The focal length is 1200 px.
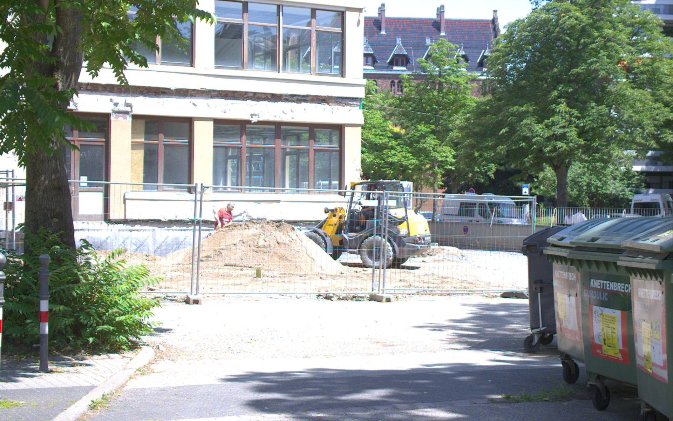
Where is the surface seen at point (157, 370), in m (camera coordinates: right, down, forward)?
(-1.66, 1.53, 11.28)

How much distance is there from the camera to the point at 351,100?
4344 cm

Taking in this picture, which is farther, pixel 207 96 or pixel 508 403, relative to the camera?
pixel 207 96

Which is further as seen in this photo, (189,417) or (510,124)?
(510,124)

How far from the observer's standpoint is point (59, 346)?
1156 cm

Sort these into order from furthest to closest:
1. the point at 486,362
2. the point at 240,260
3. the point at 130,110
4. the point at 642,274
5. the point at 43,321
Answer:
the point at 130,110, the point at 240,260, the point at 486,362, the point at 43,321, the point at 642,274

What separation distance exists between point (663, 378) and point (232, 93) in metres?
34.9

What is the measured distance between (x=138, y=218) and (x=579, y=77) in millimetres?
22820

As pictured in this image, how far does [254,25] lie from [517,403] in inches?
1313

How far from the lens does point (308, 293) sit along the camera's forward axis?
74.4 ft

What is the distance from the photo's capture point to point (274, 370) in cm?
1175

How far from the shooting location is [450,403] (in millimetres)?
9538

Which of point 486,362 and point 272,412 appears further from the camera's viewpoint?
point 486,362

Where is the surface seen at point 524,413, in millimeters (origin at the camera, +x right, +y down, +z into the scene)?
(1457, 1580, 9208)

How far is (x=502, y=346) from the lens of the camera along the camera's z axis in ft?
47.0

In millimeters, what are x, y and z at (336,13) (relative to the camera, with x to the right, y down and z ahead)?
(79, -7157, 44968)

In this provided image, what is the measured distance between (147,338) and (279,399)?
3.11 meters

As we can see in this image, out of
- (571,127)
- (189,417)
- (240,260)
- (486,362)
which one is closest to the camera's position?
(189,417)

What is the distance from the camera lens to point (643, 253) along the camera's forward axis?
7.69 metres

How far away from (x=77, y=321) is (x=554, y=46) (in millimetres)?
43396

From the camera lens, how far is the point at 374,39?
4400 cm

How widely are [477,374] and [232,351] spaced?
10.2 ft

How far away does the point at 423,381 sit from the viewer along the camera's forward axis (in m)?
10.9
